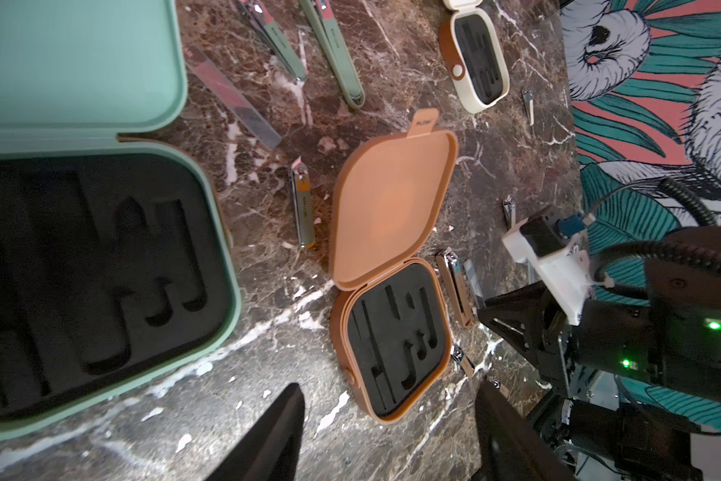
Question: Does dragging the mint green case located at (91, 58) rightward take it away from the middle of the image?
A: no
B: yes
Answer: A: no

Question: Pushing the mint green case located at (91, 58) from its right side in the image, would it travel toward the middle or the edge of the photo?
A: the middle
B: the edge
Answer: B: the edge

